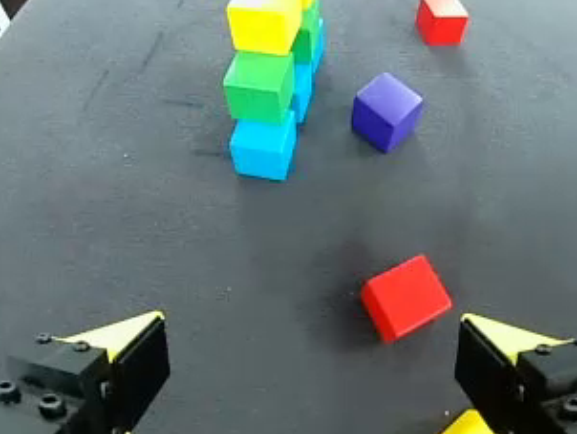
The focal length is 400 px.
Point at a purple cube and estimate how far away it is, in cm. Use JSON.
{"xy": [388, 108], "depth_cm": 22.7}
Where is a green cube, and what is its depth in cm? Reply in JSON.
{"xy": [256, 79], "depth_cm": 19.9}
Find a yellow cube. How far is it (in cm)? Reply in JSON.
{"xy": [264, 6], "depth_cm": 18.3}
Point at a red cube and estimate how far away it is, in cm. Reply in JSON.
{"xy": [404, 297], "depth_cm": 17.3}
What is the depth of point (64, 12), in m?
0.333
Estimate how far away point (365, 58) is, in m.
0.289
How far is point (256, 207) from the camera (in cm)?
22.8
